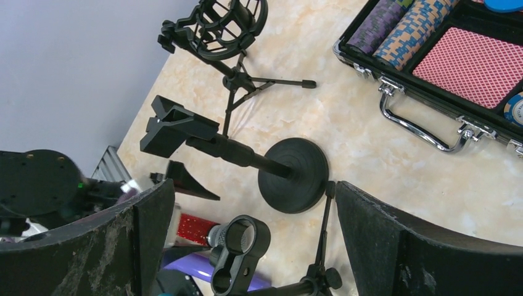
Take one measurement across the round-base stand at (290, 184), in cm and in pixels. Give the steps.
Physical span ≈ 10.7 cm
Edge pixels: (280, 211), (307, 140)
Span in the image = √((307 − 280)² + (211 − 140)²) = 76 px
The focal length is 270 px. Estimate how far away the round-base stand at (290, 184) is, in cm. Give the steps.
Distance = focal length × physical span / span in the image = 270 × 10.7 / 76 = 38.0 cm
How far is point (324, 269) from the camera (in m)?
0.305
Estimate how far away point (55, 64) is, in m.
0.613
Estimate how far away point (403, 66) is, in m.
0.310
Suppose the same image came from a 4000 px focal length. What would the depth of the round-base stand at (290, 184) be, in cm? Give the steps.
Distance = focal length × physical span / span in the image = 4000 × 10.7 / 76 = 563.2 cm
